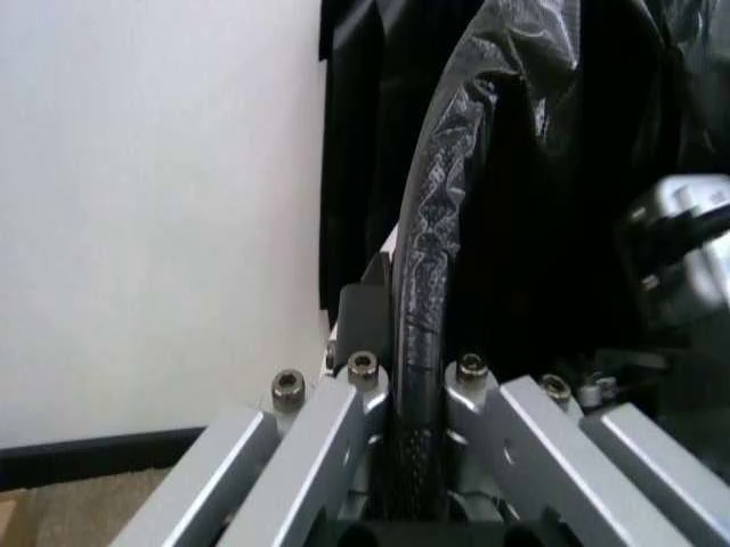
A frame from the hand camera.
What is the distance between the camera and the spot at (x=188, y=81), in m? It's 0.361 m away.
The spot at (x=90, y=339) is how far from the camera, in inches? I'd estimate 17.1 in.
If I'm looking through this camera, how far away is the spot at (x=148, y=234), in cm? Around 40.6 cm.
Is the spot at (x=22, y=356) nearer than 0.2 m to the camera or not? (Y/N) N
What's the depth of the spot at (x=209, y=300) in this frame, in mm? Roughly 454 mm.
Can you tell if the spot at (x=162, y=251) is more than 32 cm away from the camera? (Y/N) Y
